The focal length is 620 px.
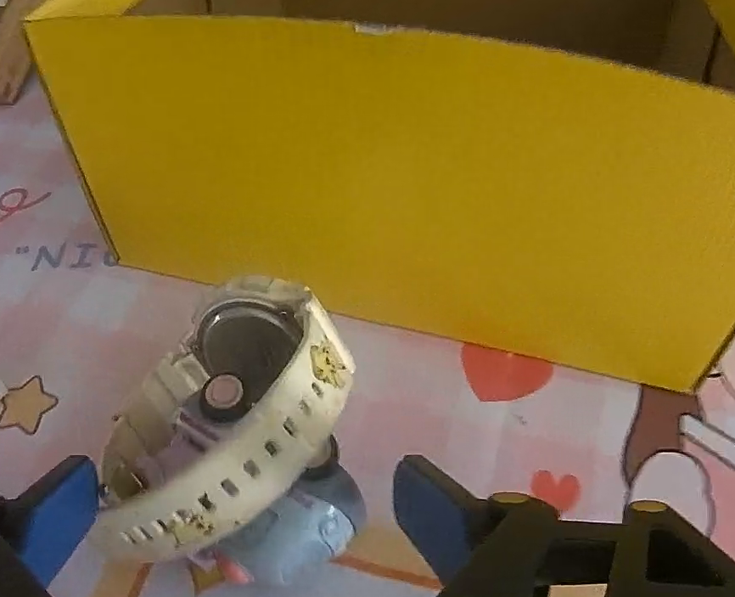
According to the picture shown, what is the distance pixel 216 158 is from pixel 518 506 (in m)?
0.140

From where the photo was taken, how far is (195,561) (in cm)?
17.7

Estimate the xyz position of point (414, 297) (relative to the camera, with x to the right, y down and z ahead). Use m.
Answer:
(0.016, 0.000, 0.218)

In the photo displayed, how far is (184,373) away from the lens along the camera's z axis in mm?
167

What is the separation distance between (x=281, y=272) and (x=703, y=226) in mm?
143

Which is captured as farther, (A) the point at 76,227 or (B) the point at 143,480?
(A) the point at 76,227

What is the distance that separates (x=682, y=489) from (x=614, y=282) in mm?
76

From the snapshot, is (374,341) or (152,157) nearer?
(152,157)

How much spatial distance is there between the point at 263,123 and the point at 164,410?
0.085 metres

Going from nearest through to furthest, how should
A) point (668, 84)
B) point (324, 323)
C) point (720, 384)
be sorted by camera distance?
1. point (668, 84)
2. point (324, 323)
3. point (720, 384)

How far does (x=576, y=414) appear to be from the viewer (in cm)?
21.1

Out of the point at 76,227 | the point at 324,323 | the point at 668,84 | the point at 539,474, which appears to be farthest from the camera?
the point at 76,227

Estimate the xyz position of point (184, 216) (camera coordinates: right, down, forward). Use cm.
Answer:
(-6.5, -2.9, 21.8)

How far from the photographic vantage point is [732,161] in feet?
0.460

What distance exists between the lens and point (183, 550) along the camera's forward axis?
5.61 inches

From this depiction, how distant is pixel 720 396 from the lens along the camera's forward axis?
0.214 metres

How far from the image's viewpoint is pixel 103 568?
17.3 centimetres

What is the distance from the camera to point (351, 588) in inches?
6.83

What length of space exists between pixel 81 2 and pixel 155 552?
7.04 inches

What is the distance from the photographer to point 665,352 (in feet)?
0.659

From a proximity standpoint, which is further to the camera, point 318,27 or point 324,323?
point 324,323

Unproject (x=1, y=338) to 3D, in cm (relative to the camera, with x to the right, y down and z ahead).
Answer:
(-15.1, 1.6, 23.2)

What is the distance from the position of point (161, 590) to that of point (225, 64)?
15.5 centimetres
